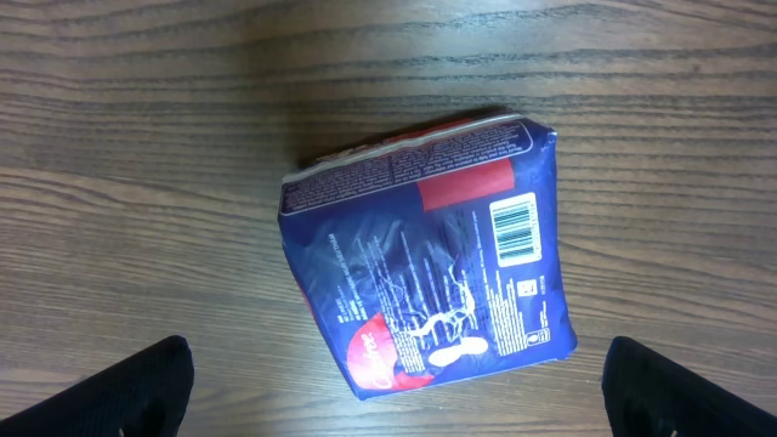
- Turning the camera which way, left or right, would fail to move the barcode toward the centre of the frame?
(A) right (B) left
- B
- Should someone push the barcode leftward, as the camera sees it, to bring it within the gripper's reach?
(A) no (B) yes
- B
